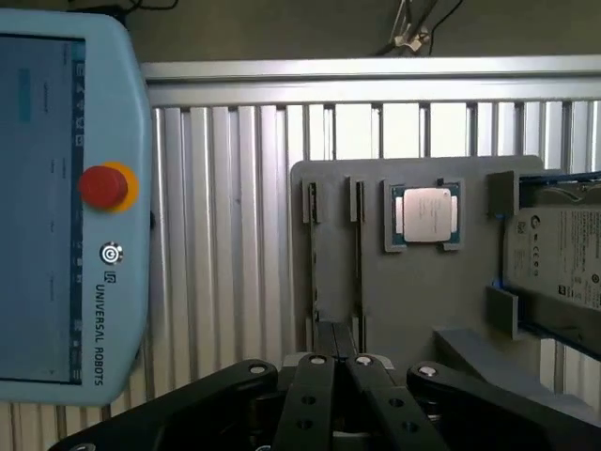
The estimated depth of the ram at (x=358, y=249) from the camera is 29.0 centimeters.
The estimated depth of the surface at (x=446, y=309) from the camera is 30.9 centimeters.
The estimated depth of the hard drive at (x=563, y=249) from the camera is 23.3 centimeters.
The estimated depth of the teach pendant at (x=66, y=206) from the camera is 27.7 centimeters.
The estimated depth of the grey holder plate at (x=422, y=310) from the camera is 30.9 centimeters.
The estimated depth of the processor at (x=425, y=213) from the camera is 29.0 centimeters.
